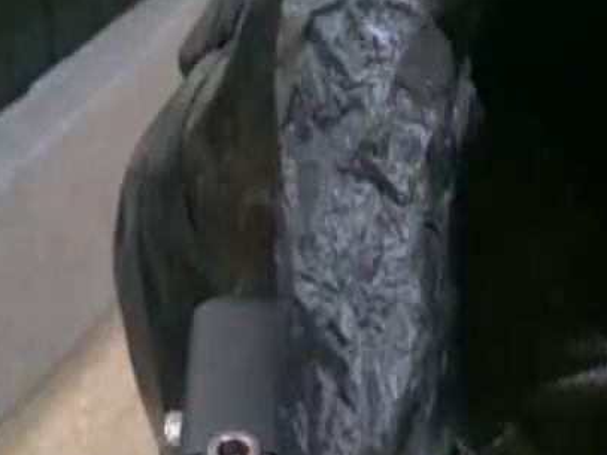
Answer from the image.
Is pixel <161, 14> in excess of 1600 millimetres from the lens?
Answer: no
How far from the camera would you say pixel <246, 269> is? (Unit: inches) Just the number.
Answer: 5.5
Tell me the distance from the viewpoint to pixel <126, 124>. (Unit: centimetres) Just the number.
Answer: 61.3
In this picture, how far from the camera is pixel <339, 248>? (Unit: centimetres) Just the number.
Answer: 9.7
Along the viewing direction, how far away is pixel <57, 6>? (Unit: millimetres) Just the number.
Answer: 528
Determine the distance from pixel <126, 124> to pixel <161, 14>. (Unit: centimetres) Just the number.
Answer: 9.5
